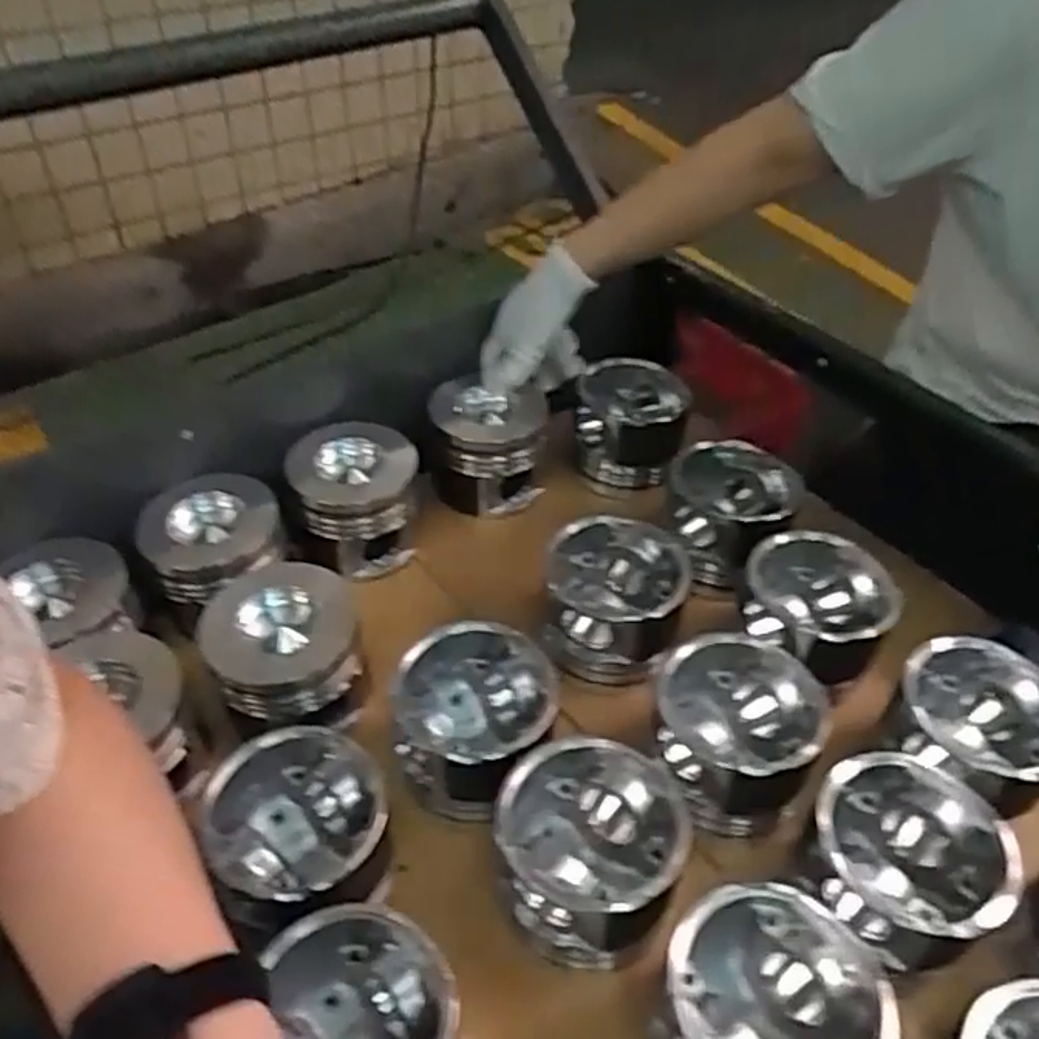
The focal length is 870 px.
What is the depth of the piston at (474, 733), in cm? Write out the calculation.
Edge pixels: (474, 620), (474, 820)
True size ≈ 14.1 cm
Size in the image = 820 - 620 = 200 px
Depth = focal length · true size / size in the image = 870 · 14.1 / 200 = 61.3 cm
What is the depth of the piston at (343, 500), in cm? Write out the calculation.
Edge pixels: (351, 420), (351, 579)
True size ≈ 14.5 cm
Size in the image = 579 - 420 = 159 px
Depth = focal length · true size / size in the image = 870 · 14.5 / 159 = 79.3 cm
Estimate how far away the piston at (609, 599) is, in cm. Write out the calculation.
Edge pixels: (617, 516), (617, 685)
True size ≈ 13.7 cm
Size in the image = 685 - 516 = 169 px
Depth = focal length · true size / size in the image = 870 · 13.7 / 169 = 70.5 cm
